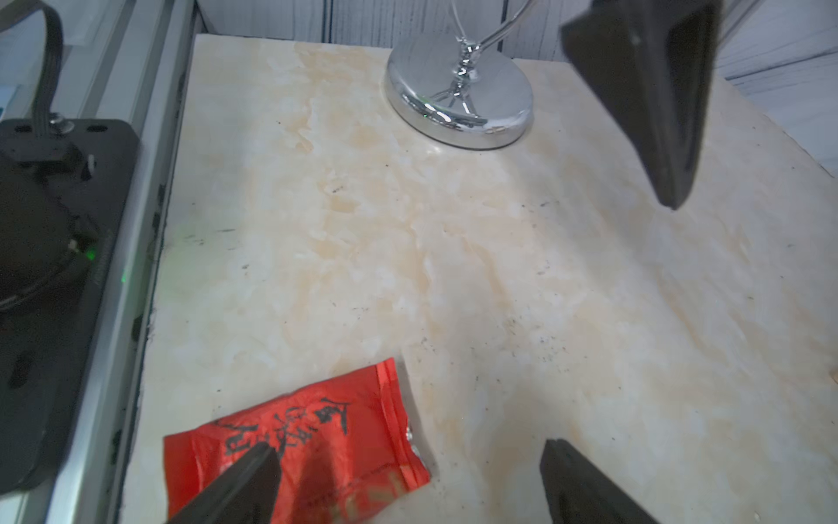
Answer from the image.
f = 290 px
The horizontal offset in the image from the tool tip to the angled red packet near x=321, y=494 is 1.7 inches left.
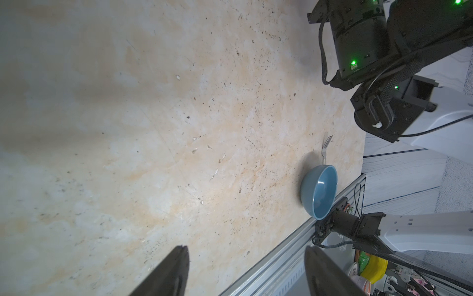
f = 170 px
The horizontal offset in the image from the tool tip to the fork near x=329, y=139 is 8.7 inches right.
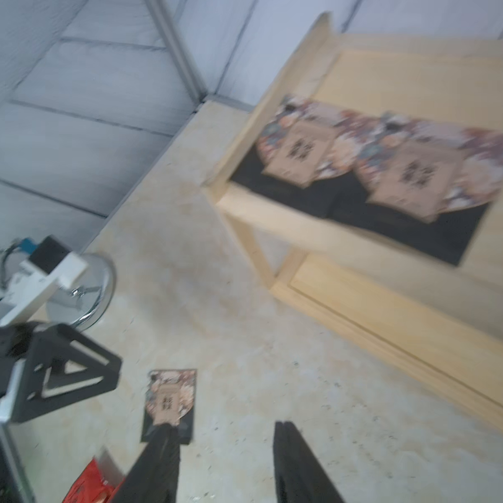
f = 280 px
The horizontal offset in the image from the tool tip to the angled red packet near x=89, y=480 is 7.4 inches left.
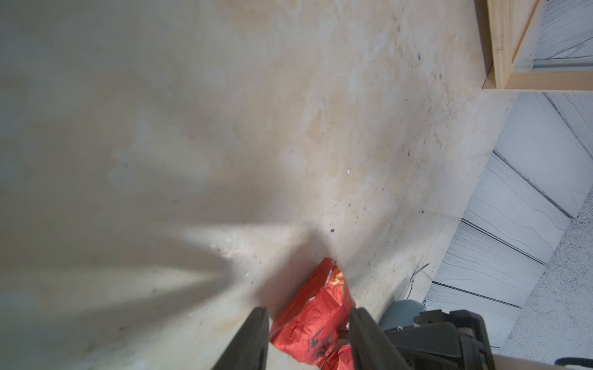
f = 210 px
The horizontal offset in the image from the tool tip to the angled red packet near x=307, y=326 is 0.1 inches right.
